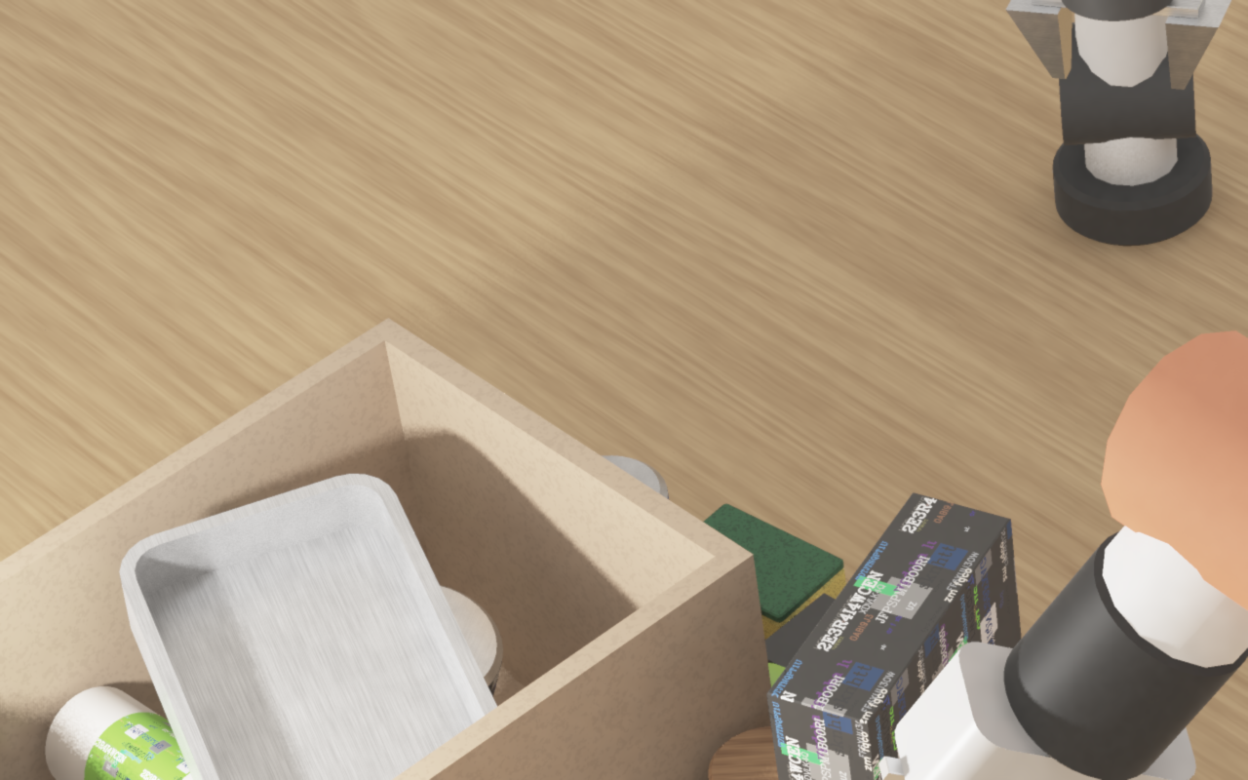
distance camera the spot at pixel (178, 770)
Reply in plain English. The depth at the spot at pixel (178, 770) is 2.30 meters.
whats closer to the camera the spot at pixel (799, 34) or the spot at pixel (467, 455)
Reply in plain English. Of the spot at pixel (799, 34) and the spot at pixel (467, 455), nearest the camera position is the spot at pixel (467, 455).
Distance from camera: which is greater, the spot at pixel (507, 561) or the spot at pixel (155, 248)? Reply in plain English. Between the spot at pixel (507, 561) and the spot at pixel (155, 248), the more distant from the lens is the spot at pixel (155, 248).
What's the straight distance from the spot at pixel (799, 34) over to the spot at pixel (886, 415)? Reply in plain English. The vector from the spot at pixel (799, 34) to the spot at pixel (886, 415) has a length of 0.41 meters.
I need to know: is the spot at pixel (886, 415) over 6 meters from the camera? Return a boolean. false
